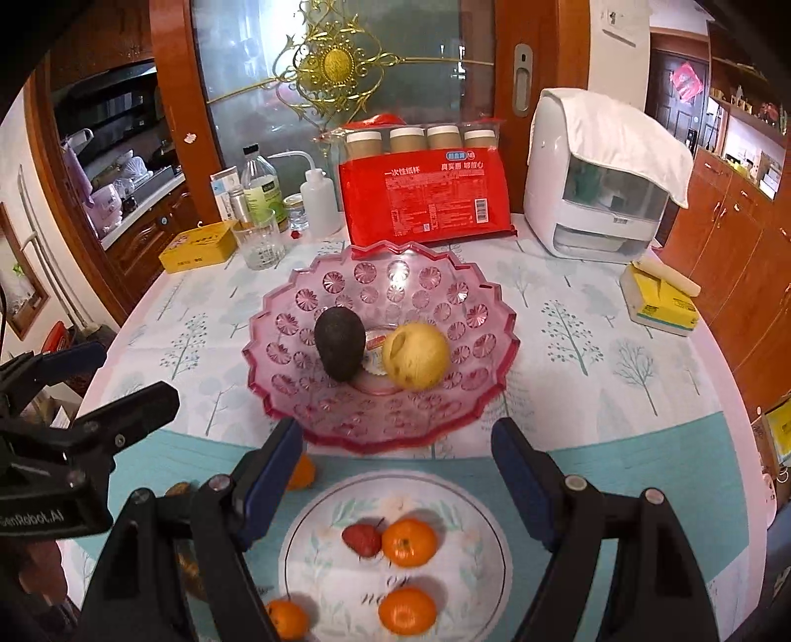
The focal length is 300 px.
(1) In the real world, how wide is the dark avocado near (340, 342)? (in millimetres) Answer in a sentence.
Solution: The breadth of the dark avocado near (340, 342) is about 54 millimetres.
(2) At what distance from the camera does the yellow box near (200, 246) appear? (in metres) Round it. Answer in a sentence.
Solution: From the lens, the yellow box near (200, 246) is about 0.49 metres away.
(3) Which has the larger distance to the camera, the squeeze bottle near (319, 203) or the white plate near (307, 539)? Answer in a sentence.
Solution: From the camera's viewpoint, the farther of the squeeze bottle near (319, 203) and the white plate near (307, 539) is the squeeze bottle.
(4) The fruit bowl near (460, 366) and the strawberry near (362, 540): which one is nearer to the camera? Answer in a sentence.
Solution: When the fruit bowl near (460, 366) and the strawberry near (362, 540) are compared by distance to the camera, the closer is the strawberry.
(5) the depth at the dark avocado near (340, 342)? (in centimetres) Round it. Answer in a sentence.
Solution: The distance from the camera to the dark avocado near (340, 342) is 30 centimetres.
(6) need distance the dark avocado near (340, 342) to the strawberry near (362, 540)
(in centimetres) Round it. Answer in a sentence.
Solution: A string stretched from the dark avocado near (340, 342) to the strawberry near (362, 540) would measure 19 centimetres.
